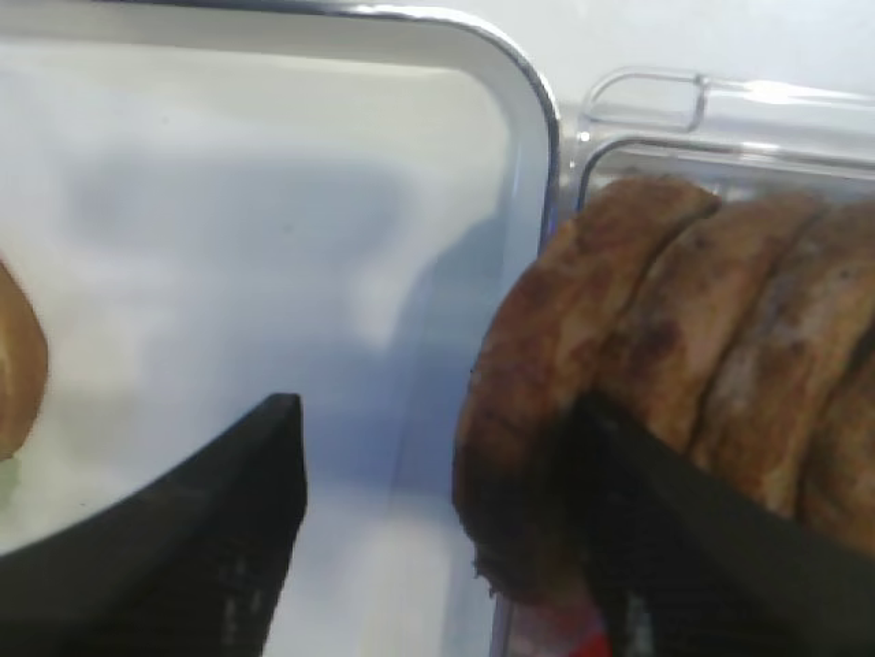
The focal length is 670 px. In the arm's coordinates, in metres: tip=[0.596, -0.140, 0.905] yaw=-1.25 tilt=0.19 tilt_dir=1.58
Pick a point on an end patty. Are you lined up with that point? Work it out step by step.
End patty: pixel (542, 409)
Going straight down, the gripper lands at: (483, 321)
Gap right in the image ≈ 0.019 m
Gap up in the image ≈ 0.013 m (measured in the arm's xy plane; from this camera angle, the point appears below the landing spot)
Image right, in the arm's axes = (cos(yaw), sin(yaw)) = (cos(-1.25), sin(-1.25)) = (0.315, -0.949)
Image up, in the arm's axes = (-sin(yaw), cos(yaw)) = (0.949, 0.315)
Move = gap right × image right + gap up × image up = 0.019 × (0.315, -0.949) + 0.013 × (0.949, 0.315) = (0.018, -0.014) m
Goal = tip + move = (0.596, -0.140) + (0.018, -0.014) = (0.614, -0.154) m
Distance to move = √(0.018² + (-0.014)²) = 0.023 m
Lined up (within 0.02 m)? 0.023 ≥ 0.02, so no
